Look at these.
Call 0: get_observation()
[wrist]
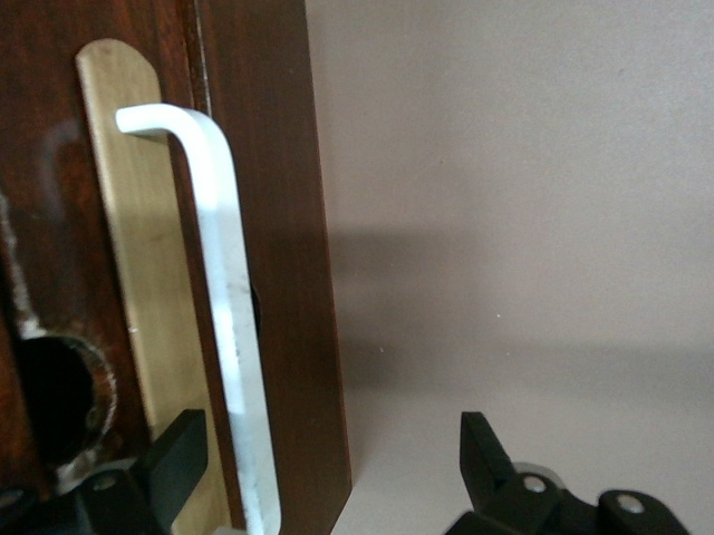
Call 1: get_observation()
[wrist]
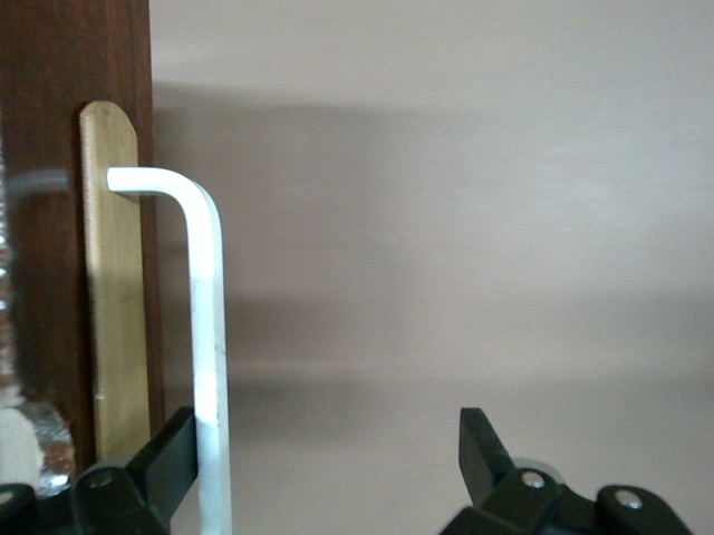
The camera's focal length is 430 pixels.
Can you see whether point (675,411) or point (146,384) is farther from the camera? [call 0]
Point (675,411).
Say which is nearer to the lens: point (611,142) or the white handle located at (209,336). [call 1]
The white handle located at (209,336).
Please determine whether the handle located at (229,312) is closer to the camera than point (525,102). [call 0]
Yes.
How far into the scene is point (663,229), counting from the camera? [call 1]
27.6 cm.
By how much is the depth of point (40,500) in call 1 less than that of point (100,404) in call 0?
2.5 cm.
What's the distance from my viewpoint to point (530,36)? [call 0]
22.5 cm.
